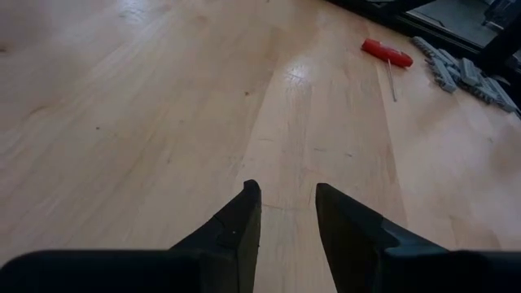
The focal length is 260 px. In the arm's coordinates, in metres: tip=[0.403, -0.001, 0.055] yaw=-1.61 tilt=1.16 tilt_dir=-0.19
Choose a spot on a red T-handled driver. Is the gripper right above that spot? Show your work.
Red T-handled driver: at (373, 47)
Spot straight below the gripper: (248, 248)
Offset right in the picture ≈ 0.162 m
Offset up in the picture ≈ 0.302 m
Picture right, in the arm's axes = (cos(yaw), sin(yaw)) = (cos(-1.61), sin(-1.61)) = (-0.039, -0.999)
Picture up, in the arm's axes = (-sin(yaw), cos(yaw)) = (0.999, -0.039)
Move = offset right · picture right + offset up · picture up = 0.162 · (-0.039, -0.999) + 0.302 · (0.999, -0.039) = (0.295, -0.174) m
Goal = tip + move = (0.403, -0.001) + (0.295, -0.174) = (0.698, -0.175) m
Distance to move = √(0.295² + (-0.174)²) = 0.342 m
Lined up (within 0.02 m)? 0.342 ≥ 0.02, so no
